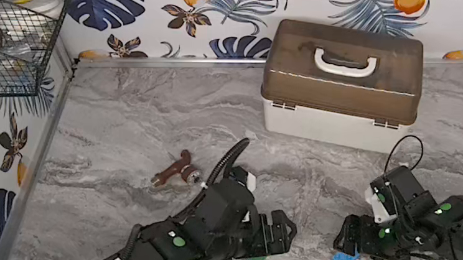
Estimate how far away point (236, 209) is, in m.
0.638
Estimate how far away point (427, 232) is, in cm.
62.9
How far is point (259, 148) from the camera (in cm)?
107.4
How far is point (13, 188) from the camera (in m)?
1.039
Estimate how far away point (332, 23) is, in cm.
118.1
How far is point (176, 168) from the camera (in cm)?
101.3
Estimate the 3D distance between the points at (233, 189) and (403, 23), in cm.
73.9
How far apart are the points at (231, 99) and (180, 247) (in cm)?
60.2
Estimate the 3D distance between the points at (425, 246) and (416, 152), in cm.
45.6
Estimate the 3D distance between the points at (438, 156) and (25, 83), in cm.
85.7
